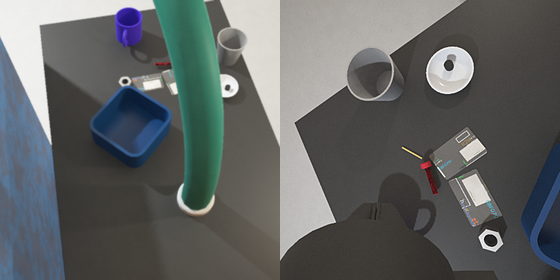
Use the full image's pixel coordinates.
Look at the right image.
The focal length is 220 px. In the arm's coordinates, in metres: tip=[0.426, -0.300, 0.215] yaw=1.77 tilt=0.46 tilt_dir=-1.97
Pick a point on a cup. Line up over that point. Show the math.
Cup: at (374, 75)
Where the gripper would land: (442, 162)
Error right in the picture ≈ -0.129 m
Error up in the picture ≈ 0.159 m
Picture right, in the arm's axes = (cos(yaw), sin(yaw)) = (cos(1.77), sin(1.77)) = (-0.198, 0.980)
Picture up, in the arm's axes = (-sin(yaw), cos(yaw)) = (-0.980, -0.198)
Move = error right * picture right + error up * picture up = -0.129 * (-0.198, 0.980) + 0.159 * (-0.980, -0.198) = (-0.130, -0.158) m
Goal = tip + move = (0.426, -0.300) + (-0.130, -0.158) = (0.296, -0.458) m
Distance to move = sqrt((-0.130)^2 + (-0.158)^2) = 0.205 m
Lined up to begin with (within 0.02 m)? 0.205 >= 0.02, so no
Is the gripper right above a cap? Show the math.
Cap: at (448, 65)
Where the gripper would land: (442, 162)
Error right in the picture ≈ 0.010 m
Error up in the picture ≈ 0.165 m
Picture right, in the arm's axes = (cos(yaw), sin(yaw)) = (cos(1.77), sin(1.77)) = (-0.198, 0.980)
Picture up, in the arm's axes = (-sin(yaw), cos(yaw)) = (-0.980, -0.198)
Move = error right * picture right + error up * picture up = 0.010 * (-0.198, 0.980) + 0.165 * (-0.980, -0.198) = (-0.164, -0.023) m
Goal = tip + move = (0.426, -0.300) + (-0.164, -0.023) = (0.262, -0.323) m
Distance to move = sqrt((-0.164)^2 + (-0.023)^2) = 0.166 m
Lined up (within 0.02 m)? 0.166 >= 0.02, so no
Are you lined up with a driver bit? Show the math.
Driver bit: at (412, 152)
Where the gripper would land: (442, 162)
Error right in the picture ≈ -0.057 m
Error up in the picture ≈ 0.015 m
Picture right, in the arm's axes = (cos(yaw), sin(yaw)) = (cos(1.77), sin(1.77)) = (-0.198, 0.980)
Picture up, in the arm's axes = (-sin(yaw), cos(yaw)) = (-0.980, -0.198)
Move = error right * picture right + error up * picture up = -0.057 * (-0.198, 0.980) + 0.015 * (-0.980, -0.198) = (-0.003, -0.059) m
Goal = tip + move = (0.426, -0.300) + (-0.003, -0.059) = (0.423, -0.359) m
Distance to move = sqrt((-0.003)^2 + (-0.059)^2) = 0.059 m
Lined up (within 0.02 m)? 0.059 >= 0.02, so no
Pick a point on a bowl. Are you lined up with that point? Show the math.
Bowl: at (452, 77)
Where the gripper would land: (442, 162)
Error right in the picture ≈ 0.015 m
Error up in the picture ≈ 0.149 m
Picture right, in the arm's axes = (cos(yaw), sin(yaw)) = (cos(1.77), sin(1.77)) = (-0.198, 0.980)
Picture up, in the arm's axes = (-sin(yaw), cos(yaw)) = (-0.980, -0.198)
Move = error right * picture right + error up * picture up = 0.015 * (-0.198, 0.980) + 0.149 * (-0.980, -0.198) = (-0.149, -0.015) m
Goal = tip + move = (0.426, -0.300) + (-0.149, -0.015) = (0.277, -0.315) m
Distance to move = sqrt((-0.149)^2 + (-0.015)^2) = 0.150 m
Lined up (within 0.02 m)? 0.150 >= 0.02, so no
